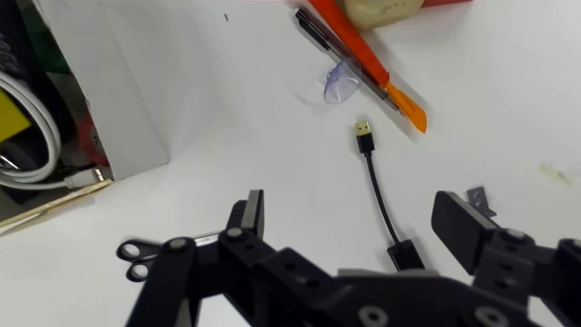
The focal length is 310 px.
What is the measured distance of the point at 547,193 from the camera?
1.024ft

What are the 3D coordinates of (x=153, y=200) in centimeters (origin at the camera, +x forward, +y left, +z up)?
(35.3, 15.0, -4.3)

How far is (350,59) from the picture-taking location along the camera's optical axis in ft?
0.99

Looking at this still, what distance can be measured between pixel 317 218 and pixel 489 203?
0.18 m

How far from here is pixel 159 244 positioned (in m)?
0.36

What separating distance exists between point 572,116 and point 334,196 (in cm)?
23.9

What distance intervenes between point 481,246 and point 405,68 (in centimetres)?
22.6

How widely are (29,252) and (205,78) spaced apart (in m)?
0.31

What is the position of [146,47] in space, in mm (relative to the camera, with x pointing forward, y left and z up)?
(324, 145, 120)

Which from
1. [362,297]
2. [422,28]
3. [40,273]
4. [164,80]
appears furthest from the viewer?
[40,273]

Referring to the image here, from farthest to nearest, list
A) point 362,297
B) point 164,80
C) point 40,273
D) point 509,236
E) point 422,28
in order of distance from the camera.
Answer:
point 40,273 > point 164,80 > point 422,28 > point 509,236 > point 362,297

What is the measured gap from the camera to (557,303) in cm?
10.5

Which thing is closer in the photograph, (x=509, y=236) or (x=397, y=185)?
(x=509, y=236)

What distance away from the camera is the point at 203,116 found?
331mm

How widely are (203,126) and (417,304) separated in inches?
11.50

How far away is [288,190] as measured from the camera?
0.34 m

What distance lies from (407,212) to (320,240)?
0.10 metres

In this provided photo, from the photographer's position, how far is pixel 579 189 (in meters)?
0.31

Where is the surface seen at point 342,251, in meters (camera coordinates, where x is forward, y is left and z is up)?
(0.343, -0.062, -0.097)

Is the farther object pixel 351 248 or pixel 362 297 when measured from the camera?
pixel 351 248

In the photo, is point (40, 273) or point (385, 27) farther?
point (40, 273)

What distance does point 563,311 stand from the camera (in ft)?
0.34

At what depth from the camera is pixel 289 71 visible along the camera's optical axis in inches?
12.39
